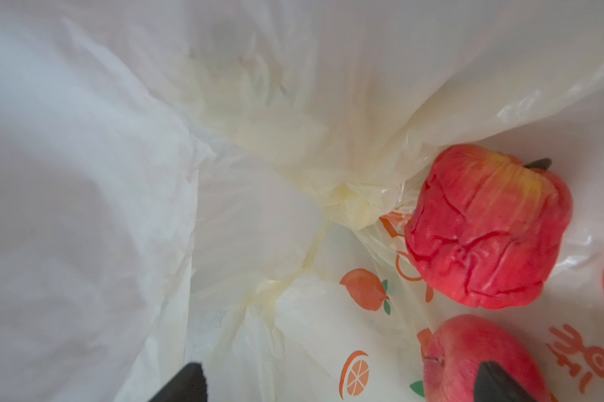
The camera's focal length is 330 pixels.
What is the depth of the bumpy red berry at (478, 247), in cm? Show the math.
True span ≈ 6.3 cm
Opposite edges: (456, 301), (517, 159)
Span in pixels = √((517 − 456)² + (301 − 159)²) = 155 px
Distance from the camera = focal length × true span / span in pixels = 330 × 6.3 / 155 = 13.4 cm
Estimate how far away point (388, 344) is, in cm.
28.8
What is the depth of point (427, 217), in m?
0.152
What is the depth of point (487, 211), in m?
0.130
